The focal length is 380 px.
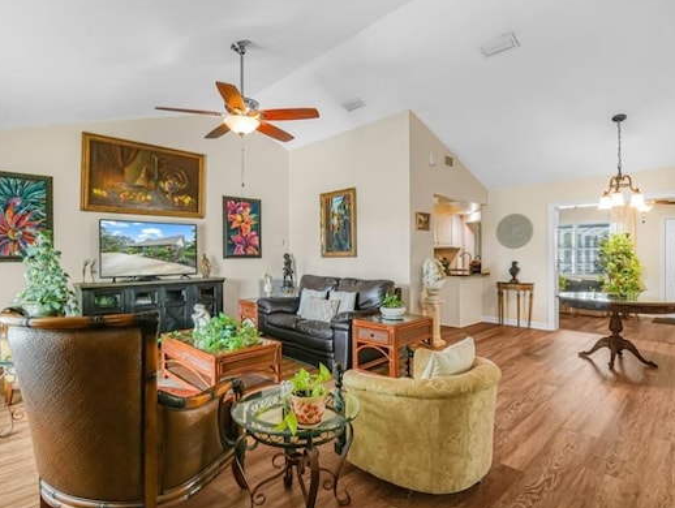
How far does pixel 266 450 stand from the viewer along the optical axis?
8.61 ft

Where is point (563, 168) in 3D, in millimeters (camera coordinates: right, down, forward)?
(3464, -1309, 5993)

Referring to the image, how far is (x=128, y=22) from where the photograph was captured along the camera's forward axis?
106 inches

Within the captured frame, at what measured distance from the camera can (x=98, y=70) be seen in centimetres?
333

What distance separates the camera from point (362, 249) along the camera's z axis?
5.85 m

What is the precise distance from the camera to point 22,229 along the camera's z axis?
14.6ft

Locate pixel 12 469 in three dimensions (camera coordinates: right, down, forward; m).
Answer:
(-2.02, 1.34, 2.29)

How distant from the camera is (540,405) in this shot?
331 cm

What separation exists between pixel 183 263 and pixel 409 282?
3.36 m

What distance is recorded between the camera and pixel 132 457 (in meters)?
1.51

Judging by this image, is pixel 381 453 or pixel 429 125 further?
pixel 429 125

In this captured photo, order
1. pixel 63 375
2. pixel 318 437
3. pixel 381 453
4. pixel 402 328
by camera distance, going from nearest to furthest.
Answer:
1. pixel 63 375
2. pixel 318 437
3. pixel 381 453
4. pixel 402 328

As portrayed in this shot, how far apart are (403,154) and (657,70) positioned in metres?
2.69

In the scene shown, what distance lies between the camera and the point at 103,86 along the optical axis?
12.2 ft

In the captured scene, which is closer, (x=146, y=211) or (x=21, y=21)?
(x=21, y=21)

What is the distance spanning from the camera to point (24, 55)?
274cm

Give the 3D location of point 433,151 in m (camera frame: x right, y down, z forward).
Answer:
(1.41, -1.52, 5.73)

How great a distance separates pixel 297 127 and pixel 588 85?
3929mm

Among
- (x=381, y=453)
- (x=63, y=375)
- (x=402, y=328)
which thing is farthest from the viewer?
(x=402, y=328)

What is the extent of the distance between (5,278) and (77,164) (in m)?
1.62

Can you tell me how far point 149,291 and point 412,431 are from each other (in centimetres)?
427

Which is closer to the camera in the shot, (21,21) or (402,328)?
(21,21)

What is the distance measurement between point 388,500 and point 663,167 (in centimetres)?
602
